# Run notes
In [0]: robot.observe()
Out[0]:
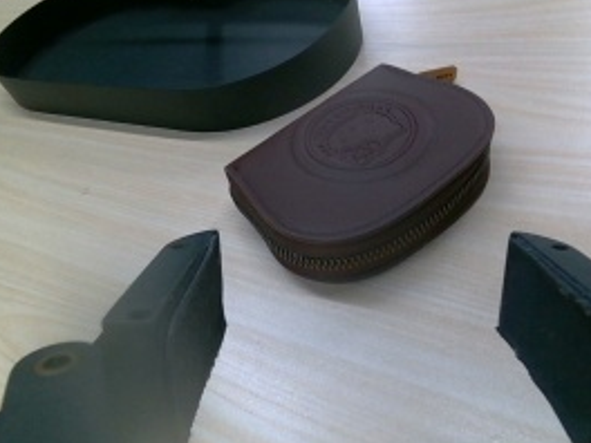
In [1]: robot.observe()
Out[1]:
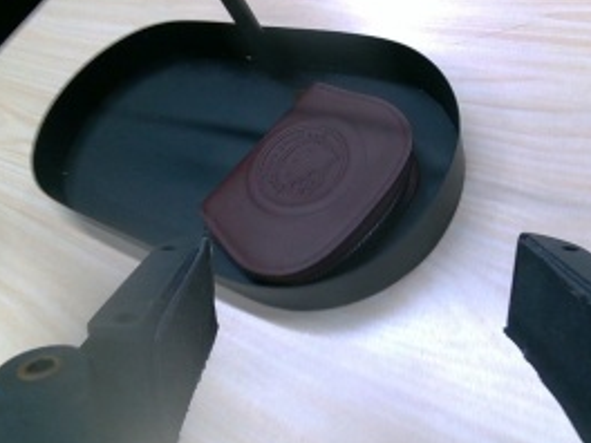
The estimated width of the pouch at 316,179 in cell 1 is 4.2 inches.
